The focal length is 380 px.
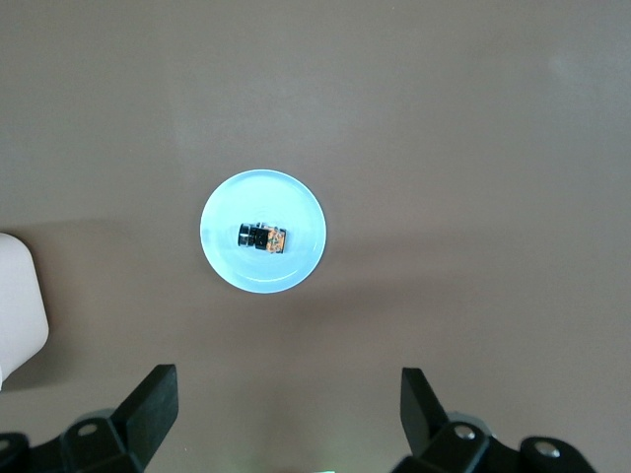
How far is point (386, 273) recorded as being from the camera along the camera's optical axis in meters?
0.593

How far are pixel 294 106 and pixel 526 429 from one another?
656mm

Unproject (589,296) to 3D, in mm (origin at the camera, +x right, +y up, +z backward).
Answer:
(436, -93, -608)

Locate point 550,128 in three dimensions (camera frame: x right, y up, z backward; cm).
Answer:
(34.5, 16.3, -56.1)

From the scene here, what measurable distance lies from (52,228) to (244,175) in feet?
0.993

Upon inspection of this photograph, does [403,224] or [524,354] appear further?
[524,354]

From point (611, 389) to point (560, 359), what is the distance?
110 mm

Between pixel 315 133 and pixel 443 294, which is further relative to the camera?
pixel 443 294

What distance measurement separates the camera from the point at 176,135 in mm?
551

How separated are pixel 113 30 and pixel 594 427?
98.3 centimetres

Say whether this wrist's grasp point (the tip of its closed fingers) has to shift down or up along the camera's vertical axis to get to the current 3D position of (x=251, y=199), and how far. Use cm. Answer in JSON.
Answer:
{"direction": "up", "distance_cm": 11.7}

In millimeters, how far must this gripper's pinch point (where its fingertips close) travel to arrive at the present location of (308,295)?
434

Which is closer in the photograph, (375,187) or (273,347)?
(375,187)

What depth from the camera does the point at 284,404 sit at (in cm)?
62.8

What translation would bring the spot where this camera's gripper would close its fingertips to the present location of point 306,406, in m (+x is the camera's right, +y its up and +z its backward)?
(-0.009, -0.219, -0.466)

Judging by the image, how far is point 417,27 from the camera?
0.533 meters

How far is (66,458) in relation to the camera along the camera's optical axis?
9.6 cm

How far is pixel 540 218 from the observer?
584 mm

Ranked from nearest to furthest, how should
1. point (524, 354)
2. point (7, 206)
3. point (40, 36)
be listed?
point (40, 36) < point (7, 206) < point (524, 354)

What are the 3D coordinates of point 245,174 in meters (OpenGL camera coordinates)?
(-0.104, 0.091, -0.552)

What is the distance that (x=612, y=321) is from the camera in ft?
2.022

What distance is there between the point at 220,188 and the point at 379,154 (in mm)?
237

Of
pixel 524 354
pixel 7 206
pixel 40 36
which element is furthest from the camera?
pixel 524 354

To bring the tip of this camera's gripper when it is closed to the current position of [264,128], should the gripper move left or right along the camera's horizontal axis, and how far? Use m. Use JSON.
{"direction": "left", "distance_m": 0.066}

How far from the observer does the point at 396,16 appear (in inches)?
20.88

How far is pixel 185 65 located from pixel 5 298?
393 millimetres

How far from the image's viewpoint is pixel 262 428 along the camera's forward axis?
635mm
